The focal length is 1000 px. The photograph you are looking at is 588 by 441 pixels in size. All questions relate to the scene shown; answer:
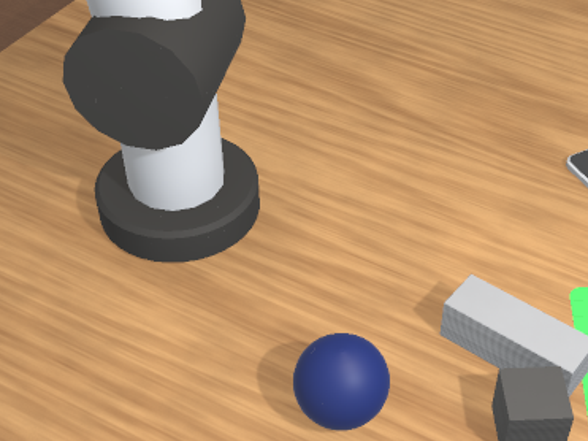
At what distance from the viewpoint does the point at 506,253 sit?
0.818 meters

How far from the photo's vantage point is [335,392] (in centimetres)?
65.2

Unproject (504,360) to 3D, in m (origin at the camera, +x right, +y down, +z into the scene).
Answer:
(0.154, 0.102, 0.720)

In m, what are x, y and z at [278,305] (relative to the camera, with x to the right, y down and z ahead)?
(-0.012, 0.066, 0.782)

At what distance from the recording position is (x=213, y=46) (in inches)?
28.44

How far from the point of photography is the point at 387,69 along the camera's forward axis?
100.9cm

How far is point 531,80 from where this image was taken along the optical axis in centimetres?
99.2

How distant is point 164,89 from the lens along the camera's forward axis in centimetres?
70.6

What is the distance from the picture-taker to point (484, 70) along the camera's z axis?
100.5 cm

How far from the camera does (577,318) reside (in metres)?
0.764

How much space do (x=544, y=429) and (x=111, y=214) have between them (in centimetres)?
37.6
